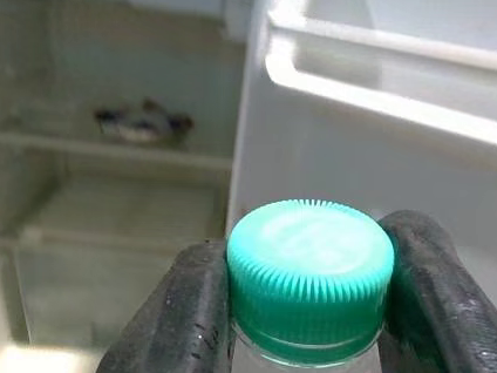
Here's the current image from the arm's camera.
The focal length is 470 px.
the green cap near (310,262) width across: 2.7 centimeters
